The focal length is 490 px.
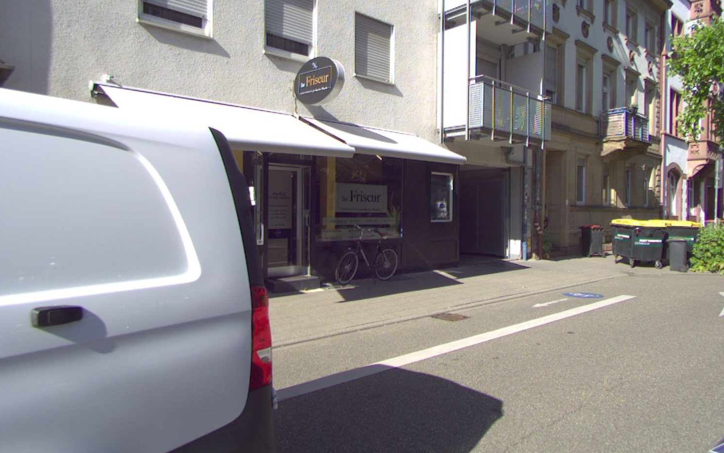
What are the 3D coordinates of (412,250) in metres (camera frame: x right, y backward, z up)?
(1.20, -11.56, -0.54)

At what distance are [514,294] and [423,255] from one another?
273 centimetres

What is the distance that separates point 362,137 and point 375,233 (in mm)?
2543

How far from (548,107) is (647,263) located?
18.8ft

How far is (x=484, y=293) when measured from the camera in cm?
946

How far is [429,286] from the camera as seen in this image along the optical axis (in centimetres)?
999

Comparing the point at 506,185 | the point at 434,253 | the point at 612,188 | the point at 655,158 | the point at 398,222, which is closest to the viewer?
the point at 398,222

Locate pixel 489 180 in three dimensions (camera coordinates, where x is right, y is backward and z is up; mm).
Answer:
(4116, -15900, 1429)

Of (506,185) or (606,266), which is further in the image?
(506,185)

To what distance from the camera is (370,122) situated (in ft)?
34.7

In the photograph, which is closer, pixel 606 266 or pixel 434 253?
pixel 434 253

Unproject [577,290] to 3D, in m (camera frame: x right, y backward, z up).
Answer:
(4.32, -10.09, -1.23)

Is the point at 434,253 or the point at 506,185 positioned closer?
the point at 434,253

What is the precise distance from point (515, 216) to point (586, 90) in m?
6.63

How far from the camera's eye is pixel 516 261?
14.2m

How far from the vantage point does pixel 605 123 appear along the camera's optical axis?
61.0 ft

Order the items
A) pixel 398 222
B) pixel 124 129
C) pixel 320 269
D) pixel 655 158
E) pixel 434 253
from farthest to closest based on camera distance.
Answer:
pixel 655 158, pixel 434 253, pixel 398 222, pixel 320 269, pixel 124 129

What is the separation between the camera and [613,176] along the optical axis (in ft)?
65.8

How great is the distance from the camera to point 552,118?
53.1 ft

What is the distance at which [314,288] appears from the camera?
9110mm

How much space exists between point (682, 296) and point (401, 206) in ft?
18.7

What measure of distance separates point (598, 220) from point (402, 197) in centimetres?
1083

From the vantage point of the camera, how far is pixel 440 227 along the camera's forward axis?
12343 millimetres
